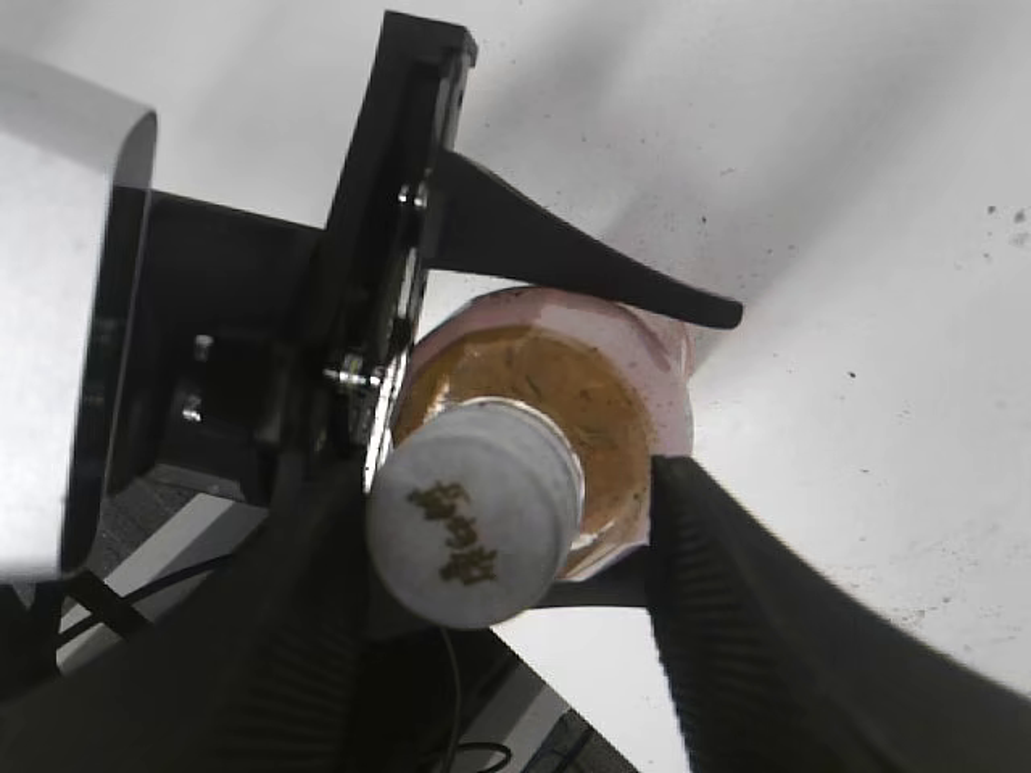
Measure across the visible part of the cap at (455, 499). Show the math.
True span: about 2.9 cm
Endpoints: (387, 459), (562, 564)
Span in pixels = sqrt((562 - 387)^2 + (564 - 459)^2) = 204 px
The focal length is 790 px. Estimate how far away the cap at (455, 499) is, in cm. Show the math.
Distance = focal length * true span / span in pixels = 790 * 2.9 / 204 = 11.2 cm
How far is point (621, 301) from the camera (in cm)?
17.0
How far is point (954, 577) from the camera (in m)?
0.301
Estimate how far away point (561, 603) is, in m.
0.177
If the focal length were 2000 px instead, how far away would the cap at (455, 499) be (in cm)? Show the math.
Distance = focal length * true span / span in pixels = 2000 * 2.9 / 204 = 28.4 cm
